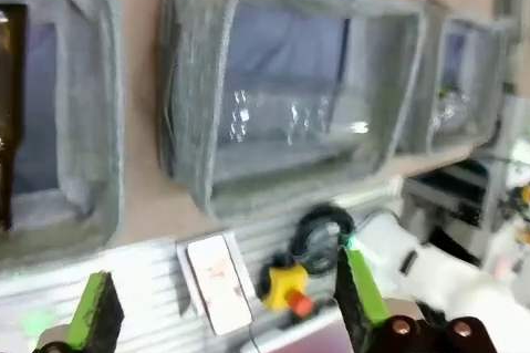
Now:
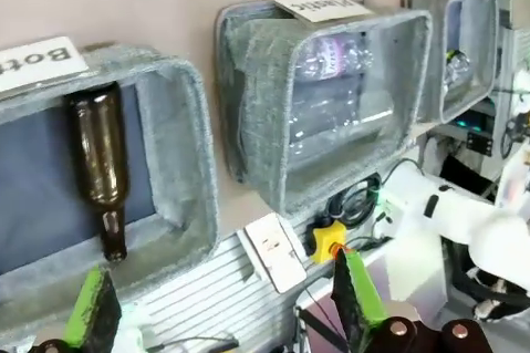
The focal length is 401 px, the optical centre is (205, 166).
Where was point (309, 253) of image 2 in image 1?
[260, 295]
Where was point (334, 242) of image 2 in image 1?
[292, 288]
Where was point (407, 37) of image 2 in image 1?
[396, 40]
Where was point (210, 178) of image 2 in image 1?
[117, 144]
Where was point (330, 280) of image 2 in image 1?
[284, 332]
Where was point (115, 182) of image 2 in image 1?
[4, 125]
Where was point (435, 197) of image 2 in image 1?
[414, 253]
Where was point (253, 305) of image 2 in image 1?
[190, 346]
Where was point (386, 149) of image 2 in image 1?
[358, 173]
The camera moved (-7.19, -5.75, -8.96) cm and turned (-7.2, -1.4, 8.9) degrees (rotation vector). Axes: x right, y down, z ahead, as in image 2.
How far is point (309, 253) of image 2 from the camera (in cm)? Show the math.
In image 1: (260, 295)
Lens distortion: too large to triangulate
Depth by eye ≈ 89.7 cm
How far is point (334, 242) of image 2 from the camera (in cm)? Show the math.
In image 1: (292, 288)
Lens distortion: too large to triangulate
Depth by eye ≈ 84.4 cm
